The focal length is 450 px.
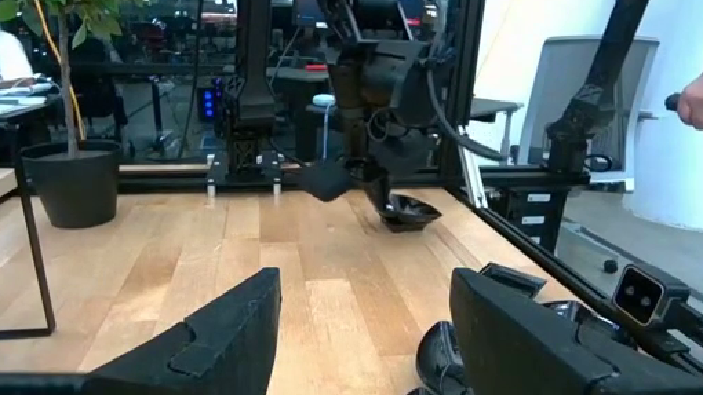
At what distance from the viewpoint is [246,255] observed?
21.02 inches

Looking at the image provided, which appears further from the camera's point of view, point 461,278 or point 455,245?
point 455,245

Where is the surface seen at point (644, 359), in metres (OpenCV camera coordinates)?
(0.042, 0.023, 0.065)

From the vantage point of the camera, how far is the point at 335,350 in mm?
376

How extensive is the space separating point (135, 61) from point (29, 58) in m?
1.01

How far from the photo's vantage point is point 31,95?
6.292ft

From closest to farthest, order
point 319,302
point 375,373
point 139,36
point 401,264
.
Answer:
point 375,373 → point 319,302 → point 401,264 → point 139,36

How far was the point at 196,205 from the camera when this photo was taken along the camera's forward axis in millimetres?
685

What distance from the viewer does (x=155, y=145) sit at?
10.274 ft

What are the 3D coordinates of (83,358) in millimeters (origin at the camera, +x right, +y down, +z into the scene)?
(-217, 131, 344)

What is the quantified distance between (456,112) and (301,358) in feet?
1.81

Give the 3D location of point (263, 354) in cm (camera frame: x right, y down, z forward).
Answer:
(-1.7, 3.1, 8.6)

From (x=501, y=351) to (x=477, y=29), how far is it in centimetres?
73.6

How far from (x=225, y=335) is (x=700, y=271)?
8.353ft

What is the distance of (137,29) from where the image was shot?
290.1 centimetres

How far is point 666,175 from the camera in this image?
2.58 meters

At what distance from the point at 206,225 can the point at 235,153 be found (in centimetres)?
16.0

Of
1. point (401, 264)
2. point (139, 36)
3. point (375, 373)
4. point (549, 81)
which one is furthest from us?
point (139, 36)

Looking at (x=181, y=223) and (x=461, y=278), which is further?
(x=181, y=223)

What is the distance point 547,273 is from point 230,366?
1.800 ft

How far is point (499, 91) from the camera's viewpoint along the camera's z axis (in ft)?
8.39

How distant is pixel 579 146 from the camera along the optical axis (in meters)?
0.82
